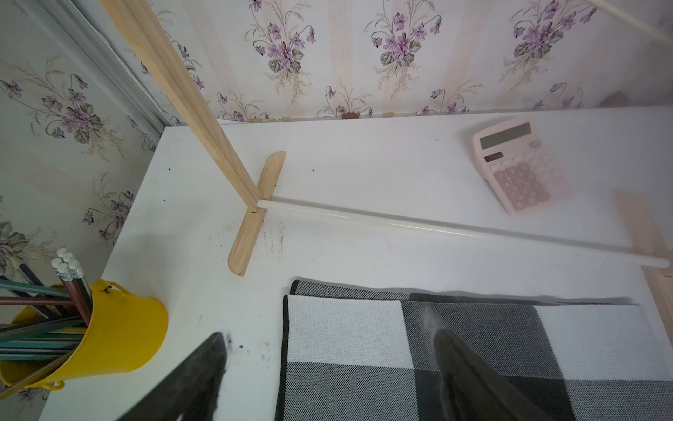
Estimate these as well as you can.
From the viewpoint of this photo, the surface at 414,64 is 45 cm away.
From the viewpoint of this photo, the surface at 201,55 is 45 cm away.
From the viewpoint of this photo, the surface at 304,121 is 51 cm away.
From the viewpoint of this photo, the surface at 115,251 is 41 cm away.
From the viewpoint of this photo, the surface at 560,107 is 50 cm away.
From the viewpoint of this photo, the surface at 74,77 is 41 cm away.
